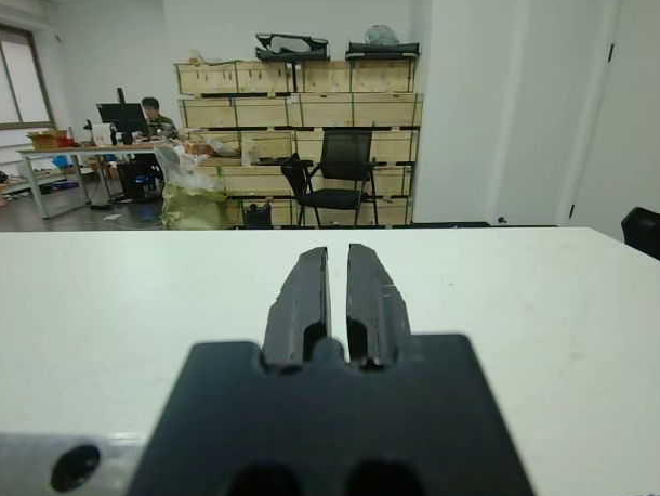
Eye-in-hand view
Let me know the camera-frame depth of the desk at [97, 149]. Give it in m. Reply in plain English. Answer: The z-distance from the camera to the desk at [97, 149] is 2.94 metres.
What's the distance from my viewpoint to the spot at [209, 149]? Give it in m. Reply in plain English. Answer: The distance between the lens and the spot at [209, 149] is 2.73 metres.
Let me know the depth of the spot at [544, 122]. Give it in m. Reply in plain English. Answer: Measured from the camera, the spot at [544, 122] is 2.24 metres away.
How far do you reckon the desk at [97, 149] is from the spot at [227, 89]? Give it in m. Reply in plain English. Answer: Going straight from the desk at [97, 149] to the spot at [227, 89] covers 1.32 metres.
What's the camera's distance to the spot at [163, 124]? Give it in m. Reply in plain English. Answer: The depth of the spot at [163, 124] is 3.54 metres.
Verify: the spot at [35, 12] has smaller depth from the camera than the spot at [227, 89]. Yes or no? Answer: no
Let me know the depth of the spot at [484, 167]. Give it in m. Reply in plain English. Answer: The distance from the camera to the spot at [484, 167] is 2.42 metres.
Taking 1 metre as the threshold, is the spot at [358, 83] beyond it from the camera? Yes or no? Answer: yes
